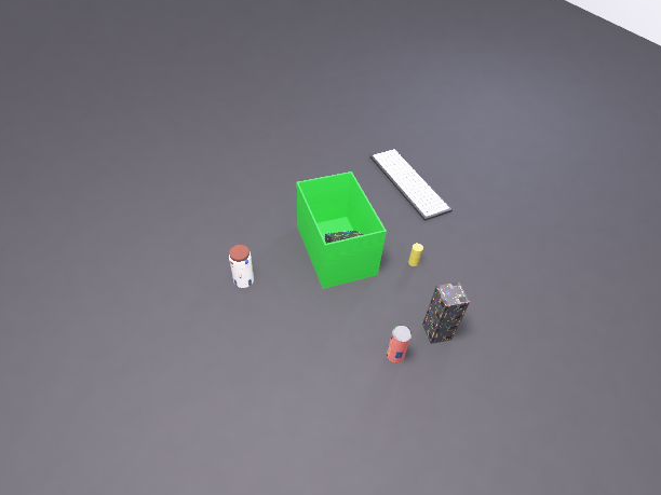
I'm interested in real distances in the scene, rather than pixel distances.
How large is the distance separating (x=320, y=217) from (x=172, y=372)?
2.436 feet

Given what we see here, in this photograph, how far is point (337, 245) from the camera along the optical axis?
1365 millimetres

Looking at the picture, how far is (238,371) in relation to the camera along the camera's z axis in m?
1.30

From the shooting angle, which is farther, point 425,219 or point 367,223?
point 425,219

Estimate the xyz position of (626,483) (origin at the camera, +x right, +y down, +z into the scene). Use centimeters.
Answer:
(74.9, 59.7, 114.7)

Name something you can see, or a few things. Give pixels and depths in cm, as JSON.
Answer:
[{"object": "can", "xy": [399, 343], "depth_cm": 125.2}, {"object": "keyboard", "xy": [410, 184], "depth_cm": 185.6}, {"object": "jar", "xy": [241, 265], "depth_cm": 140.6}, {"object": "box", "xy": [445, 312], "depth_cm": 125.8}]

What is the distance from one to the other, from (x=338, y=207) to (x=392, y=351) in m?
0.61

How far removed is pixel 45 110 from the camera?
2134mm

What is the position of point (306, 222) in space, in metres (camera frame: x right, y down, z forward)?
(-0.082, -0.085, 1.528)

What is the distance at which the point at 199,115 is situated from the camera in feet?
7.07

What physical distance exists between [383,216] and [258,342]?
704 mm

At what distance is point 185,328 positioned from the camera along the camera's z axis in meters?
1.39

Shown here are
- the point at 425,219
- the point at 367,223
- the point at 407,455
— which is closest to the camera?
the point at 407,455

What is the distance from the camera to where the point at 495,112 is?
7.493 ft

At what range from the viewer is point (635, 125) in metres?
2.26

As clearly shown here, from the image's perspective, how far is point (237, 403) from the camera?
124.0 centimetres

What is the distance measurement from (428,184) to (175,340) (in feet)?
3.75

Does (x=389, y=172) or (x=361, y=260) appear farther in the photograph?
(x=389, y=172)
